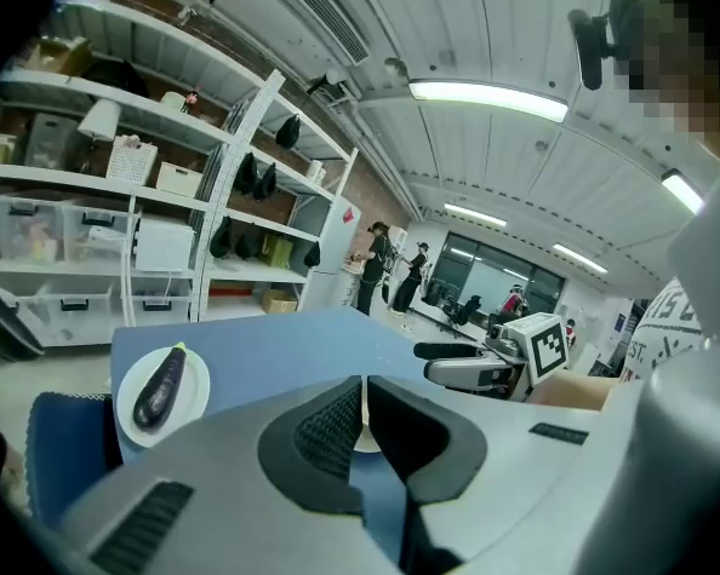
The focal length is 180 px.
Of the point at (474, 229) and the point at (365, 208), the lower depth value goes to the point at (365, 208).
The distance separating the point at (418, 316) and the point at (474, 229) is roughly 2.79m.
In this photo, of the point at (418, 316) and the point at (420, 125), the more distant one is the point at (418, 316).
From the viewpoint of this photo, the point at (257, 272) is 1.32m away.
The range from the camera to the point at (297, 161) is 1.72m.
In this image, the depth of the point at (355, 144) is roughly 2.22m.
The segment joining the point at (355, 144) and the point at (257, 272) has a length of 2.25m.
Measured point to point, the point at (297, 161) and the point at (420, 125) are 1.61m apart.
